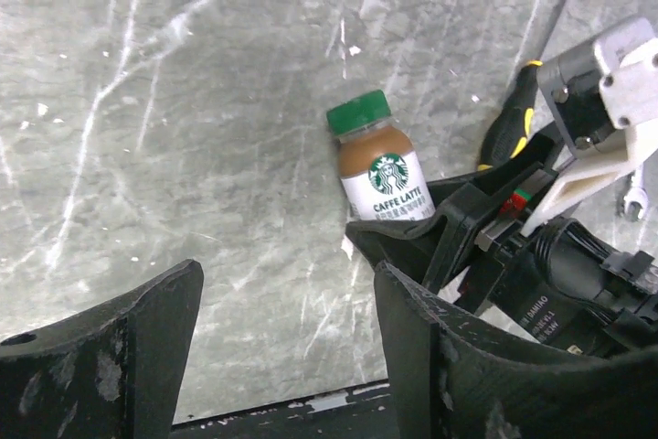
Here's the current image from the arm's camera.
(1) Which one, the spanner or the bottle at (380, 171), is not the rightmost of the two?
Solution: the bottle
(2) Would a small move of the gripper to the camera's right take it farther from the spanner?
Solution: no
